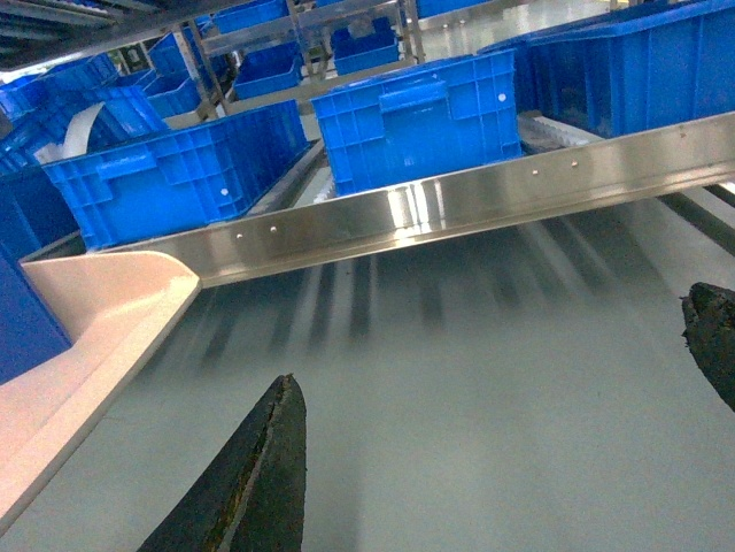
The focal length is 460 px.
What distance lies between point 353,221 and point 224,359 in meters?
0.483

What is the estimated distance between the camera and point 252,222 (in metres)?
0.747

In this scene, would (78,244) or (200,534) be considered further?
(78,244)

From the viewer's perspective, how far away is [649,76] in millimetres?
671

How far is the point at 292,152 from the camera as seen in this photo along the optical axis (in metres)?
1.213

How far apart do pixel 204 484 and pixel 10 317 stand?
0.272 meters

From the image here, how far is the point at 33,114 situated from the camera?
118.2 cm

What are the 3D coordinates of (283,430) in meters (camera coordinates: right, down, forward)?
(-0.017, 0.027, 0.084)

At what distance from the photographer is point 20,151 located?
116.8 centimetres

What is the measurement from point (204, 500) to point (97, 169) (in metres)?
0.890

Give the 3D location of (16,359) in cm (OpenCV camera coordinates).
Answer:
(-21.5, 4.4, 27.4)

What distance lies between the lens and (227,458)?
0.075m

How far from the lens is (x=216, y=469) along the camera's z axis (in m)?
0.074

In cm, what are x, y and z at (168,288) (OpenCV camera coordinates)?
(-14.2, 0.2, 31.3)

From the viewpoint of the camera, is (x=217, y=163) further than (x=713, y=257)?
No

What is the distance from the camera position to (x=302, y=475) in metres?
0.091

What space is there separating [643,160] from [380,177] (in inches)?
16.16

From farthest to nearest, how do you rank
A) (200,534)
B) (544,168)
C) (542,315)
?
1. (542,315)
2. (544,168)
3. (200,534)

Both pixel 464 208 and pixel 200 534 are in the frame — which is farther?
pixel 464 208

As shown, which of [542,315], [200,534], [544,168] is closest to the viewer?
[200,534]

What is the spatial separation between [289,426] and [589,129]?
2.859 feet

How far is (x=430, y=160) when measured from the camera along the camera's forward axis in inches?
30.06

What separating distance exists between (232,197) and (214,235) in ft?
0.385
